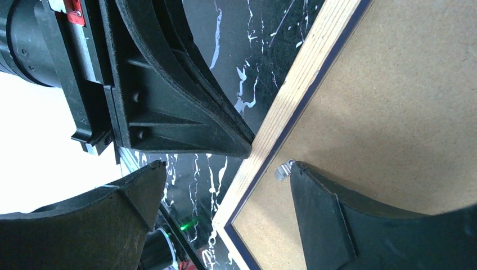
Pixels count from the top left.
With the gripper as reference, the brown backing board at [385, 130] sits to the right.
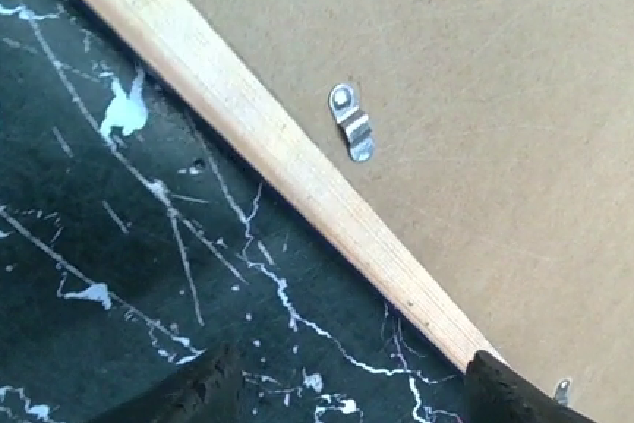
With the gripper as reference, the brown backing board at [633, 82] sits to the right.
